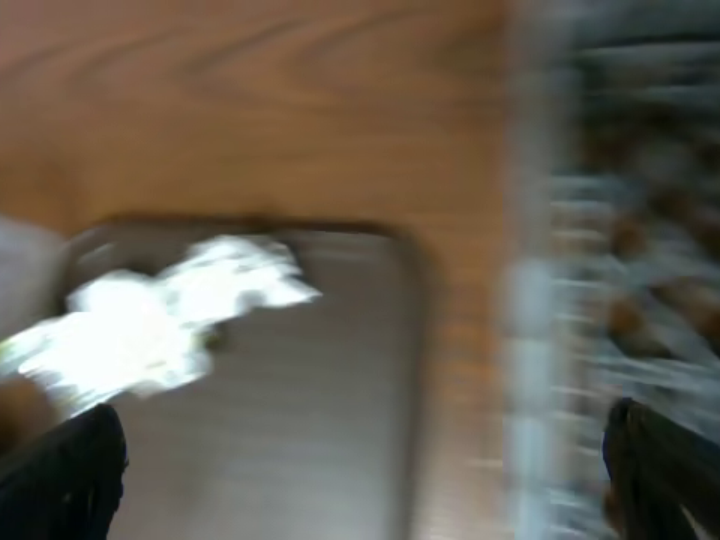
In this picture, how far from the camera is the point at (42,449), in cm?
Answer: It's about 7.4 centimetres away.
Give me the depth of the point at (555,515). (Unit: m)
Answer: I'd estimate 0.298 metres.
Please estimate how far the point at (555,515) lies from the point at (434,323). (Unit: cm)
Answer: 13.8 centimetres
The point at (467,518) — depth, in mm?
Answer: It's roughly 317 millimetres from the lens.
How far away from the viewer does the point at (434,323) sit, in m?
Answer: It's roughly 0.336 metres from the lens.
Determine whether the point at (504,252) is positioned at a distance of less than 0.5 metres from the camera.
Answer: Yes
